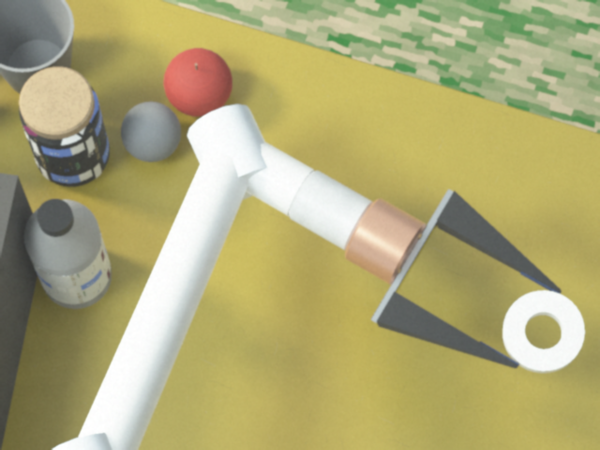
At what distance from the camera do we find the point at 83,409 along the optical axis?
5.150ft

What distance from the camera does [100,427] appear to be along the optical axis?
1301mm

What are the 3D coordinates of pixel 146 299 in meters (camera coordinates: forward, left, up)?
(1.385, 0.123, -0.060)

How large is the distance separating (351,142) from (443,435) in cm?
29.8

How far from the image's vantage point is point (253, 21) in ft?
8.721

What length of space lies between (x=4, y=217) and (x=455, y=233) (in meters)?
0.382

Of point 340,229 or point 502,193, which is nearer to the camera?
point 340,229

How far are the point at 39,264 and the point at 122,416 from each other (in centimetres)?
23.6

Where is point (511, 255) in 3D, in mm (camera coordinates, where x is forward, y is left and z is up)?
(1465, -179, -26)

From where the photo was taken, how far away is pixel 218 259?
1619mm

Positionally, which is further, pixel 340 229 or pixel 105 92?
pixel 105 92

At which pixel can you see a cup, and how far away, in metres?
(34, 38), 1.688 metres

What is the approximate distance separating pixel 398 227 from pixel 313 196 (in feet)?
0.256

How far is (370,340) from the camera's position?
159.3cm

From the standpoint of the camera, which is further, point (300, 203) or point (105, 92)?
point (105, 92)

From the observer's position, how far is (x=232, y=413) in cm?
156.9

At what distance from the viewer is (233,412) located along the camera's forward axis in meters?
1.569

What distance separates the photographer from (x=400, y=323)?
4.777 ft

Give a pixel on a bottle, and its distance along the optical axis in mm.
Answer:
[68,253], 1485 mm
